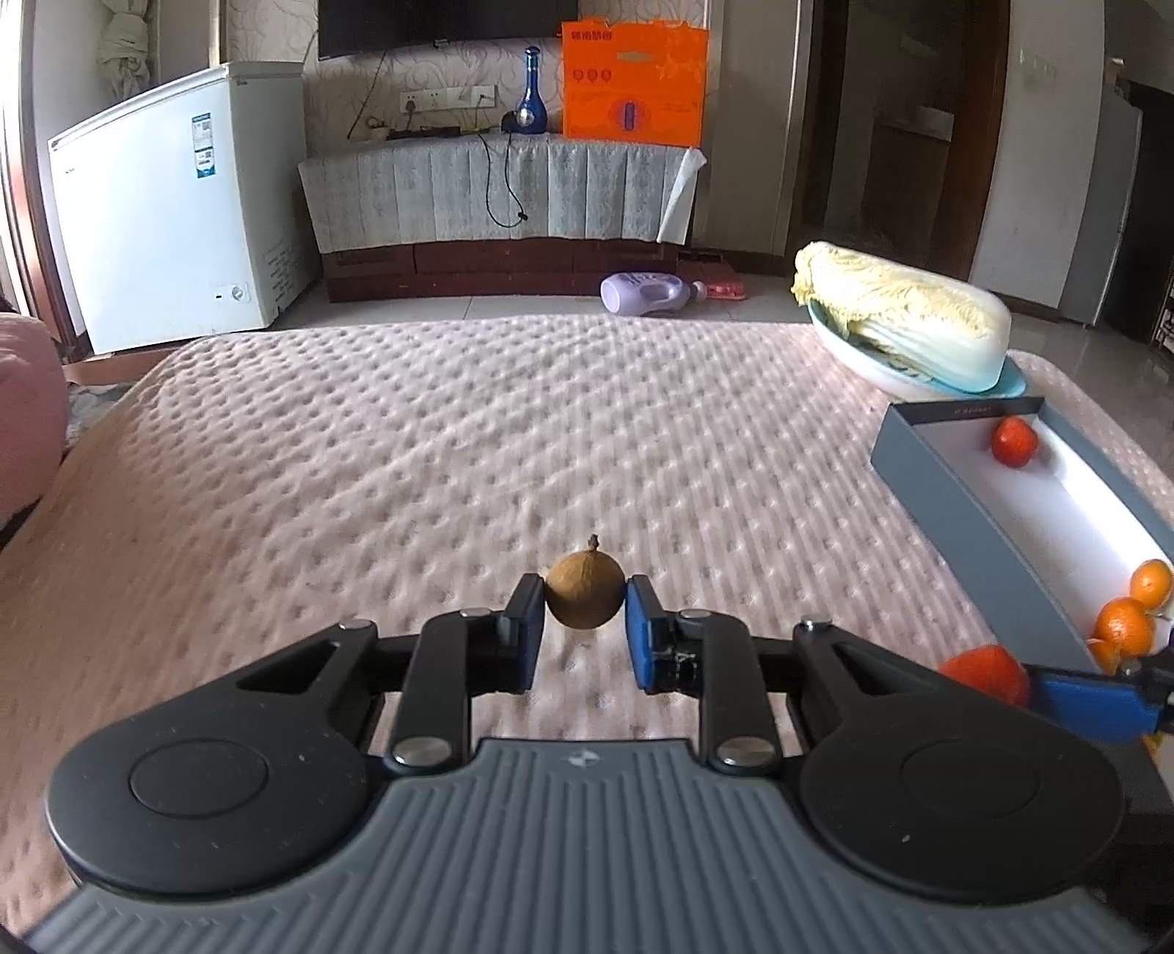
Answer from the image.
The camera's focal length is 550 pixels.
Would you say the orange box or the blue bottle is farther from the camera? the blue bottle
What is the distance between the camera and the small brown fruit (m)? 0.15 metres
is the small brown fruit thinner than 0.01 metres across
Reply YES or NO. NO
